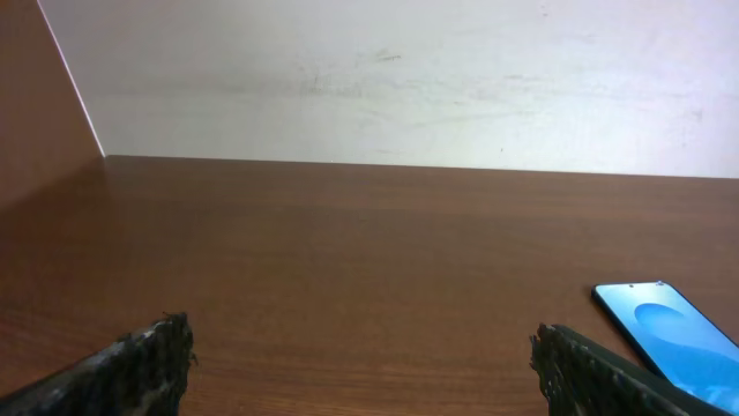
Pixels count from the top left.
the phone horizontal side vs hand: right
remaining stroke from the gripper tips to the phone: 145 mm
